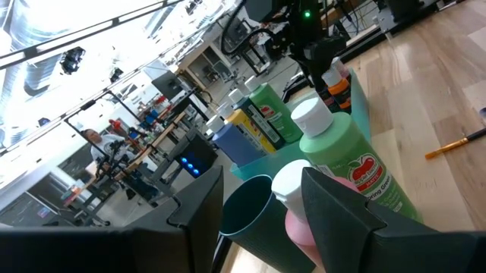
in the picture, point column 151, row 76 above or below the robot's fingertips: above
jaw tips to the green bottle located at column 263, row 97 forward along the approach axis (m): 0.401
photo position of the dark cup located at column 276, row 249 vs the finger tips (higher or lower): lower
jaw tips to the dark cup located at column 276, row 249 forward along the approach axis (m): 0.098
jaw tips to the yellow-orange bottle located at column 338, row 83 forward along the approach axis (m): 0.322
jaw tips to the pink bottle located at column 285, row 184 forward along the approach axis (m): 0.019
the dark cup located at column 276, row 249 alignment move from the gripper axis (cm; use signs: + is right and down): (+2.1, +13.4)
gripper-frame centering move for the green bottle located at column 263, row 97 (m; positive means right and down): (+0.027, +0.035)
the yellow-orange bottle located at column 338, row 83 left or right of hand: right
